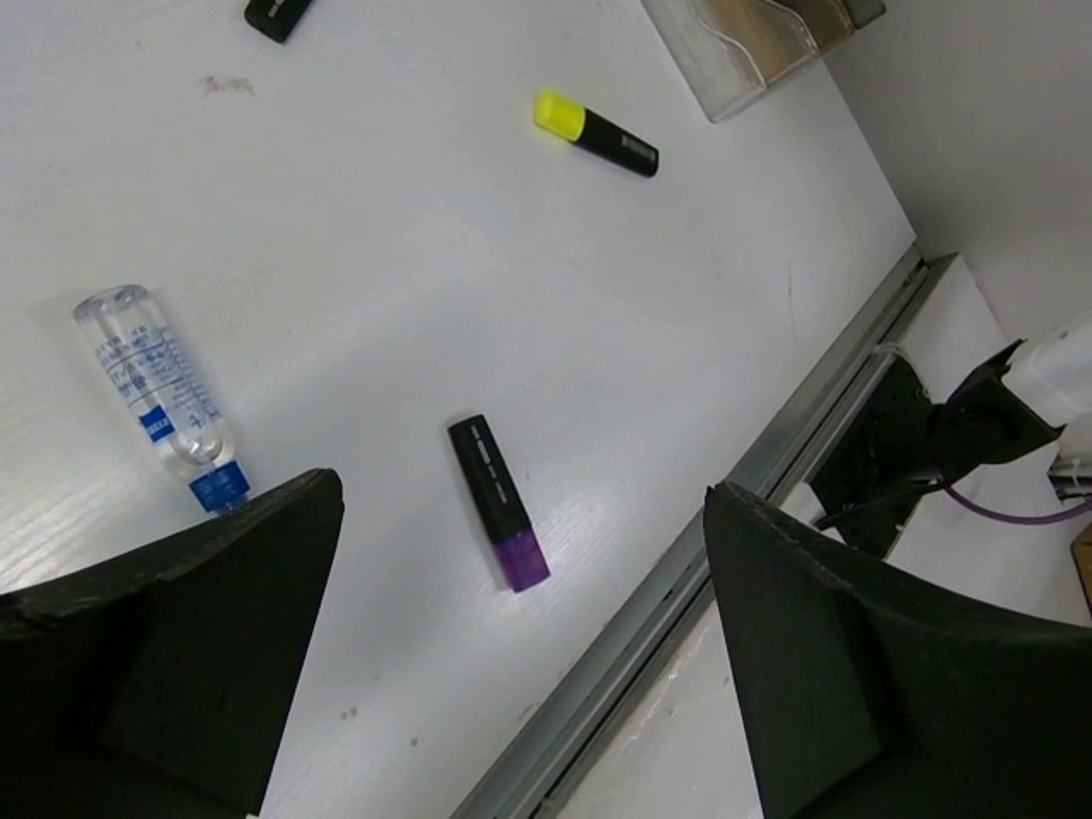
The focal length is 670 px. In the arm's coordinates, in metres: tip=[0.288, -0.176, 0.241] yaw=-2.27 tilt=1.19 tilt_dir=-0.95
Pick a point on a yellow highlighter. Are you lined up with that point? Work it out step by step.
Yellow highlighter: at (558, 115)
Spot straight below the gripper: (303, 536)
Gap right in the image ~ 0.138 m
Gap up in the image ~ 0.288 m
Image right, in the arm's axes = (cos(yaw), sin(yaw)) = (cos(-2.27), sin(-2.27)) = (-0.644, -0.765)
Image up, in the arm's axes = (-sin(yaw), cos(yaw)) = (0.765, -0.644)
Move = gap right * image right + gap up * image up = 0.138 * (-0.644, -0.765) + 0.288 * (0.765, -0.644) = (0.131, -0.291) m
Goal = tip + move = (0.288, -0.176) + (0.131, -0.291) = (0.419, -0.467) m
Length of the move = sqrt(0.131**2 + (-0.291)**2) = 0.319 m
Lined up (within 0.02 m)? 0.319 >= 0.02, so no
